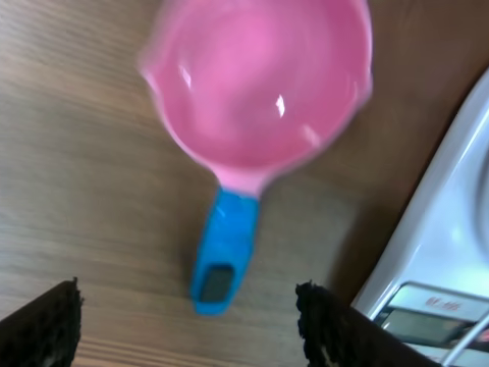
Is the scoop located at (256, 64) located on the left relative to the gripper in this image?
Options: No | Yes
No
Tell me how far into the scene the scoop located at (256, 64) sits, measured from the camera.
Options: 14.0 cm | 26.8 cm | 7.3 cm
14.0 cm
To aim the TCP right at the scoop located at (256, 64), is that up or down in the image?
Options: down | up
up
